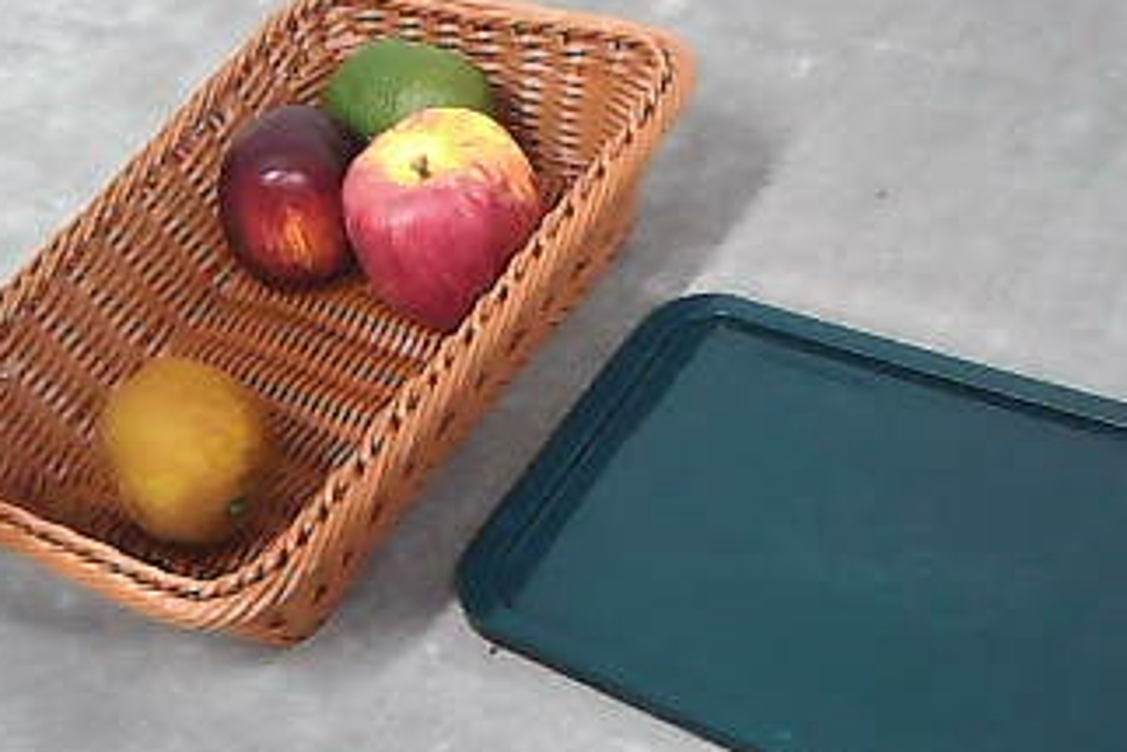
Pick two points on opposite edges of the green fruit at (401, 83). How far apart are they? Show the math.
Actual span ≈ 6.4 cm
Edge pixels: (319, 100), (477, 68)
Span in pixels = √((477 - 319)² + (100 - 68)²) = 161 px
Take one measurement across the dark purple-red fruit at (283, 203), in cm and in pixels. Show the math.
Actual span ≈ 6.7 cm
Edge pixels: (281, 285), (287, 106)
Span in pixels = √((287 - 281)² + (285 - 106)²) = 179 px
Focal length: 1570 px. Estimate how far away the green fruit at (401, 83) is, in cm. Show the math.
Distance = focal length × actual span / span in pixels = 1570 × 6.4 / 161 = 62.4 cm
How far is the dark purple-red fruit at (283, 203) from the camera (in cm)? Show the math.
Distance = focal length × actual span / span in pixels = 1570 × 6.7 / 179 = 58.8 cm
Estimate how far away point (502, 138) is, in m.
0.57
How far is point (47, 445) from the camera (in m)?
0.61
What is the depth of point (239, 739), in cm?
52.0
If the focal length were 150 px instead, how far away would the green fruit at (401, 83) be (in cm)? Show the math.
Distance = focal length × actual span / span in pixels = 150 × 6.4 / 161 = 6.0 cm
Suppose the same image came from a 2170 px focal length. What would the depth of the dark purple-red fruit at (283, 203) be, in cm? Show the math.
Distance = focal length × actual span / span in pixels = 2170 × 6.7 / 179 = 81.2 cm
